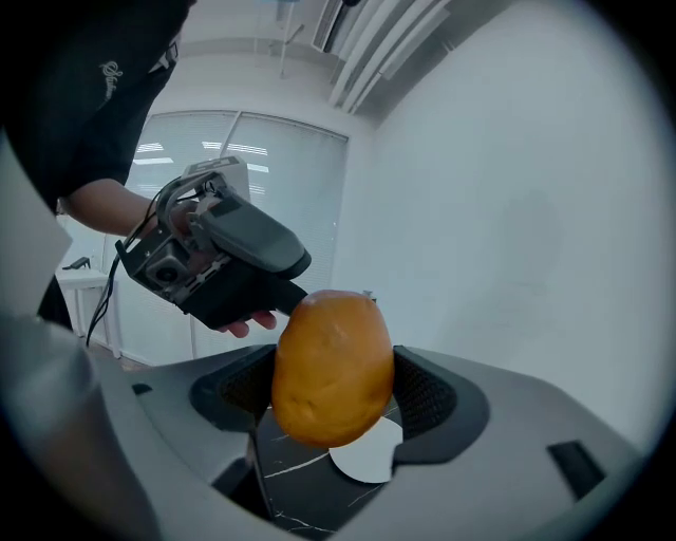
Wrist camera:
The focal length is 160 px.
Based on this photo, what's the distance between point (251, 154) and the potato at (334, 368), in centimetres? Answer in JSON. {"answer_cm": 156.0}
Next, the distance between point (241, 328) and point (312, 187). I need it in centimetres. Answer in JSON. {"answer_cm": 131.8}
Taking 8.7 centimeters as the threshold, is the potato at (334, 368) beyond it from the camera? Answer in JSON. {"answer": false}
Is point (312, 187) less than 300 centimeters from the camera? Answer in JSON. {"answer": true}
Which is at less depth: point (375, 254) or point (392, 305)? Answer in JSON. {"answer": "point (392, 305)"}
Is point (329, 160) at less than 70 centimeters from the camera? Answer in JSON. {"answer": false}
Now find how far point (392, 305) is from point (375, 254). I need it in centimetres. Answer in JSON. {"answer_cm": 41.3}
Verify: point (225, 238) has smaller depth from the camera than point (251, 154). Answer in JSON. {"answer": true}
